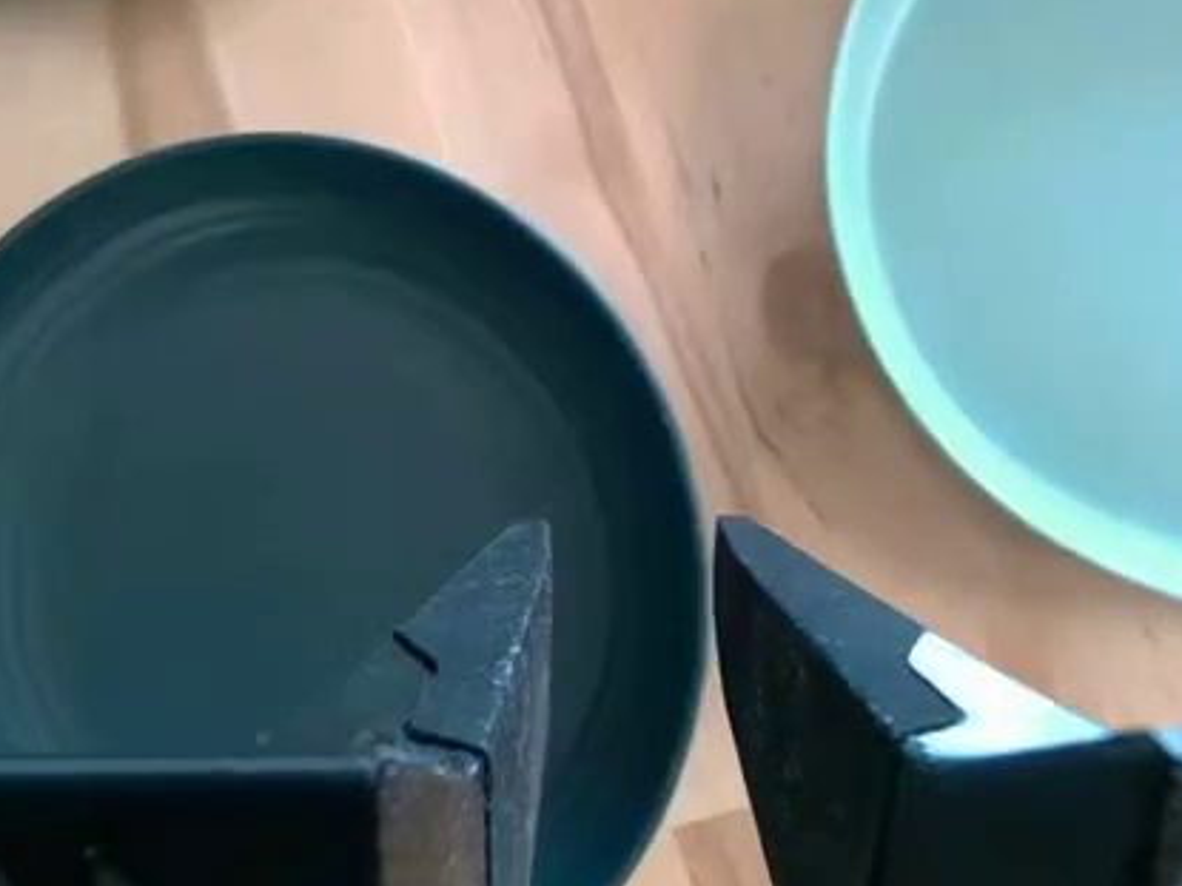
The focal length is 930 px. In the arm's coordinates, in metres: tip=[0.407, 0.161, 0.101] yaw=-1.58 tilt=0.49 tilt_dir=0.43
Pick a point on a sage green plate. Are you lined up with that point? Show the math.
Sage green plate: pixel (1157, 229)
Where the gripper would land: (695, 521)
Error right in the image ≈ 0.100 m
Error up in the image ≈ 0.064 m
Image right, in the arm's axes = (cos(yaw), sin(yaw)) = (cos(-1.58), sin(-1.58)) = (-0.009, -1.000)
Image up, in the arm's axes = (-sin(yaw), cos(yaw)) = (1.000, -0.009)
Move = error right × image right + error up × image up = 0.100 × (-0.009, -1.000) + 0.064 × (1.000, -0.009) = (0.063, -0.101) m
Goal = tip + move = (0.407, 0.161) + (0.063, -0.101) = (0.470, 0.060) m
Distance to move = √(0.063² + (-0.101)²) = 0.119 m
Lined up (within 0.02 m)? 0.119 ≥ 0.02, so no
